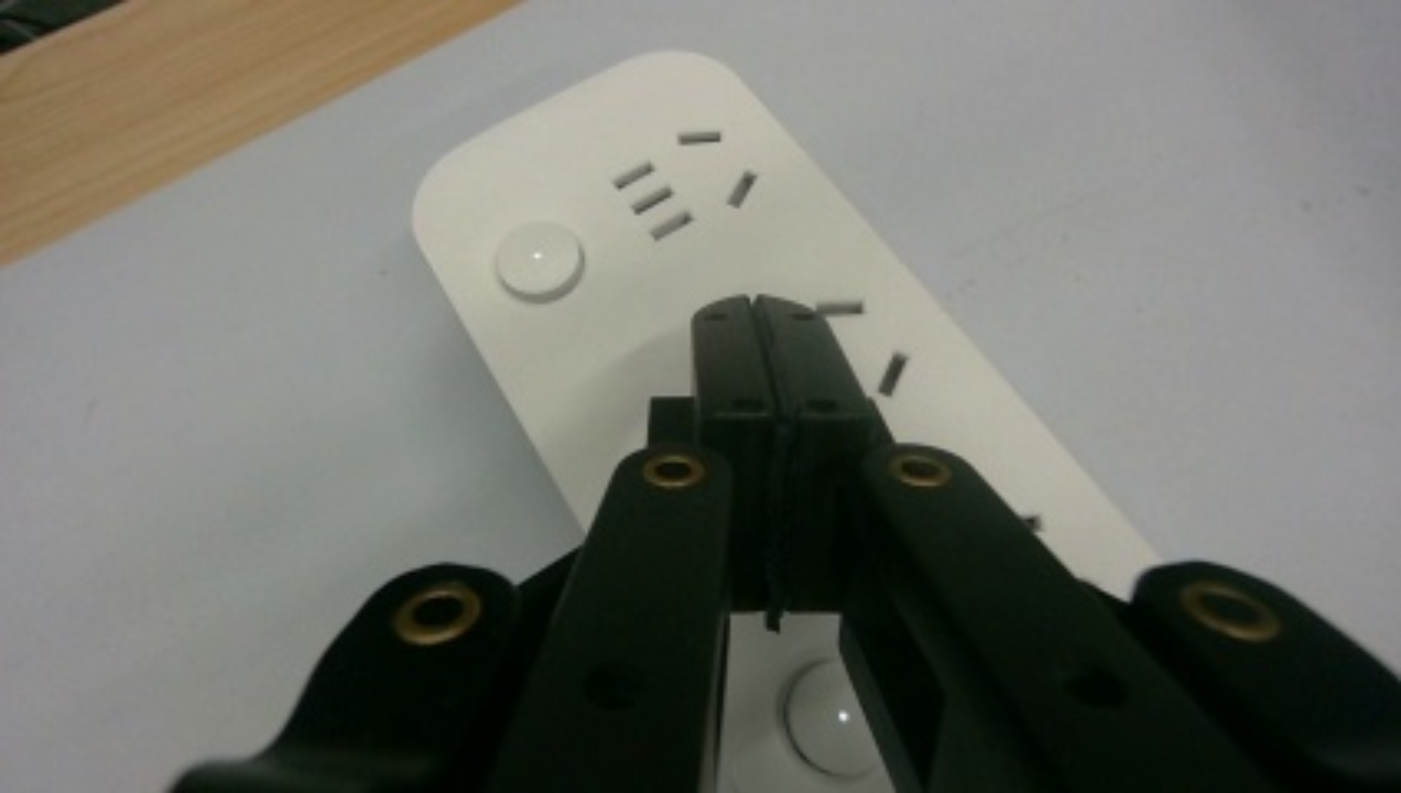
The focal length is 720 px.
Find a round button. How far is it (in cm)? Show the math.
Pixel: (536, 256)
Opposite edges: (497, 262), (583, 262)
Size in pixels = 583 - 497 = 86 px
True size ≈ 1.5 cm
Distance = focal length × true size / size in pixels = 720 × 1.5 / 86 = 12.6 cm
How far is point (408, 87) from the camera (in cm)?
18.3
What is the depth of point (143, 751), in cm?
12.7
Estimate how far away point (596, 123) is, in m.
0.14
